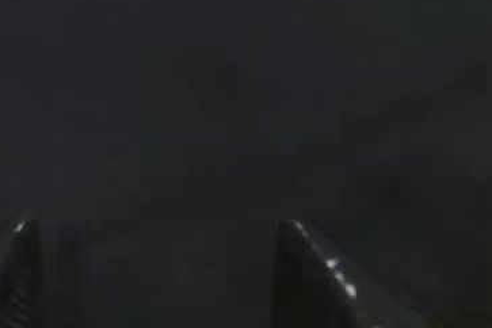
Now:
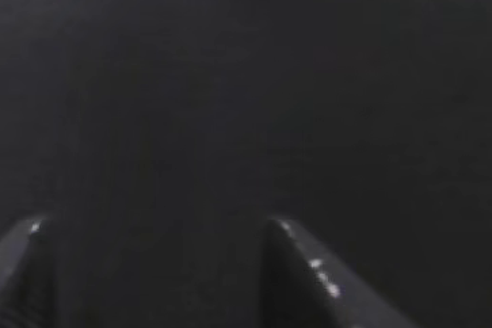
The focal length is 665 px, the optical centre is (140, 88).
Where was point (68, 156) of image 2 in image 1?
out of view
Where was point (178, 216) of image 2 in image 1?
[43, 147]
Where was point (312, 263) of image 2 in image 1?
on the gripper
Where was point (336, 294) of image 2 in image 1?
on the gripper
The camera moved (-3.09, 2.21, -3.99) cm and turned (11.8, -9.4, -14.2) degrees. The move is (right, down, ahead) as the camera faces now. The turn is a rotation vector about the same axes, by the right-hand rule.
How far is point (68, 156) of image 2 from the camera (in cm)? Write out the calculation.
In image 1: out of view, so can't triangulate
Depth by eye ≈ 41.6 cm
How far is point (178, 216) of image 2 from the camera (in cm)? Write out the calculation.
In image 1: (43, 147)
Lens distortion: small
With the camera's turn undone = (43, 147) rotated by (-11.8, 9.4, 14.2) degrees = (121, 274)
Shift in y = 274 − 216 = 58 px
Pixels from centre = 274 − 88 = 186 px
Depth = (focal length × move down − pixels from centre × move ahead) ÷ shift = (665 × 2.21 − 186 × (-3.99)) ÷ 58 = (1469.65 − (-742.14)) ÷ 58 = 2211.79 ÷ 58 = 38.1 cm
